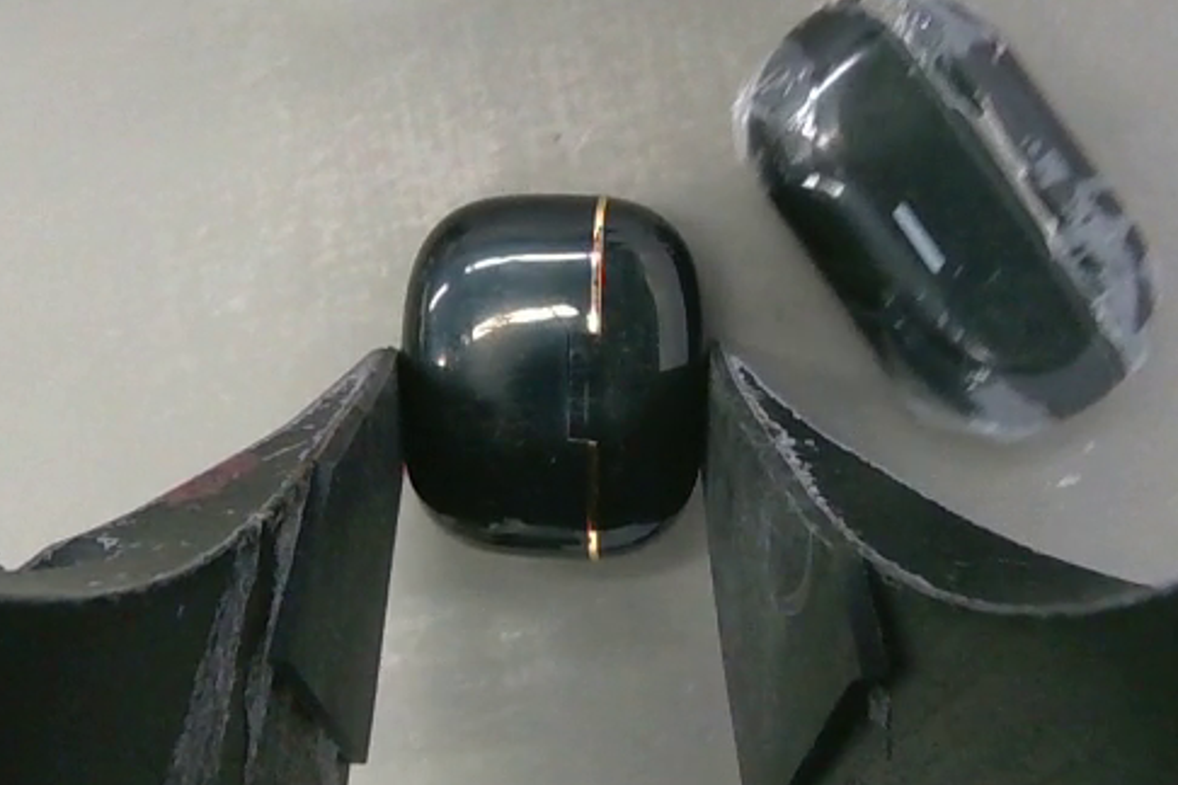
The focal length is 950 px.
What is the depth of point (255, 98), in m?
0.160
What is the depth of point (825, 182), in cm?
12.8
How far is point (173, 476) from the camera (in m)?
0.162
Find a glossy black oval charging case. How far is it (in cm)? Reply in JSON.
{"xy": [551, 311], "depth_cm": 13.2}
